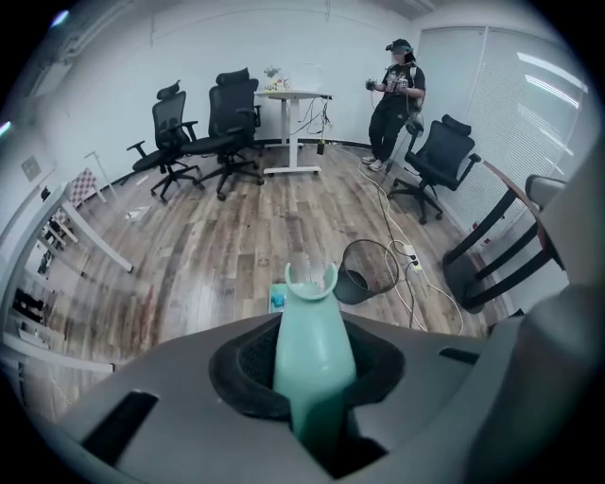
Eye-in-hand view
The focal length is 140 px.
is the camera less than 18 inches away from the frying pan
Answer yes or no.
The camera can't see the frying pan from here.
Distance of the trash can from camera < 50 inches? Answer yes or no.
yes
